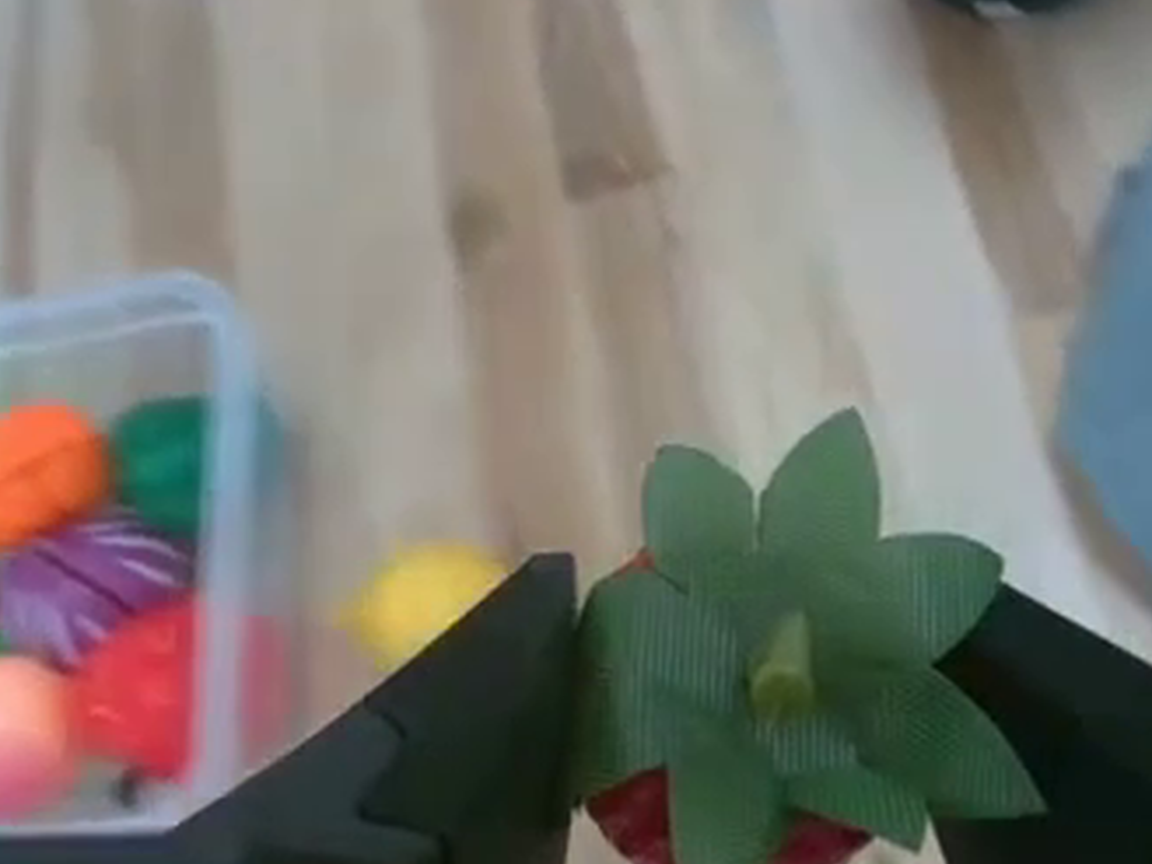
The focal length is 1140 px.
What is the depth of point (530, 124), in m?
0.418
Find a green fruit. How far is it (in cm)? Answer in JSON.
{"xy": [162, 428], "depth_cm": 36.2}
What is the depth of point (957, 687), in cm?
8.5
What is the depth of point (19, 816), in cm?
33.7
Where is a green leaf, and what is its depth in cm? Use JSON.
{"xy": [849, 795], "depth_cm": 8.3}
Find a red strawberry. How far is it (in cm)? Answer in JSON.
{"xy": [632, 813], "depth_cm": 8.8}
